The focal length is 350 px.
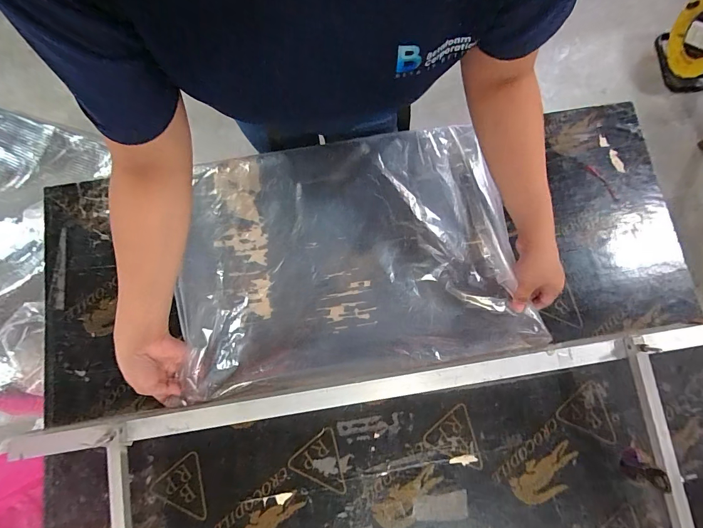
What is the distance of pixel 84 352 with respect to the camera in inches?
21.01

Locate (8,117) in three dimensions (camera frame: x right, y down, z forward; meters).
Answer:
(-1.417, -0.604, 1.450)

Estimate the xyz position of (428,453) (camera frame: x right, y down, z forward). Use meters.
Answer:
(0.110, 0.270, 0.502)

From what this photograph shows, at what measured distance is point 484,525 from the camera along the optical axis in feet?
1.594

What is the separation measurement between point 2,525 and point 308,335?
0.758 meters

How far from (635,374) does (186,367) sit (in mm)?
604

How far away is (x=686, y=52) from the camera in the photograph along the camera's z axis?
1.374 m

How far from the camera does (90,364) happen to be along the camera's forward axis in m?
0.531

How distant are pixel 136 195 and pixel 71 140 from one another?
146.1 cm

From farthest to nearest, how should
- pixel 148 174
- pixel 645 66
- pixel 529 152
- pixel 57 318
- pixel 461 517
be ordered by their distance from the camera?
pixel 645 66 > pixel 57 318 > pixel 461 517 > pixel 529 152 > pixel 148 174

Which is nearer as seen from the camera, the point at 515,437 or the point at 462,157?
the point at 515,437

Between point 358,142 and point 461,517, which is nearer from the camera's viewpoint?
point 461,517

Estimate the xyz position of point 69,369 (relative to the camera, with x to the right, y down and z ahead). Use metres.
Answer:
(-0.421, 0.158, 0.525)

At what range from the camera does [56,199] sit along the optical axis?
577 millimetres

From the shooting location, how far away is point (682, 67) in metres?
1.390

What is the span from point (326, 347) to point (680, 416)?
525 millimetres

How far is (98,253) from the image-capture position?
562 millimetres

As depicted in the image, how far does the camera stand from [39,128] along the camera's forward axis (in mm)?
1445

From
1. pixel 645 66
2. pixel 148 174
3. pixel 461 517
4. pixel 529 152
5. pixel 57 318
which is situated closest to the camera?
pixel 148 174

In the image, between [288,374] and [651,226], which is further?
[651,226]

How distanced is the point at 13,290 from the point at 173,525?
2.921ft

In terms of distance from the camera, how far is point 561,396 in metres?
0.522

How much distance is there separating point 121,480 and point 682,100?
2.222m
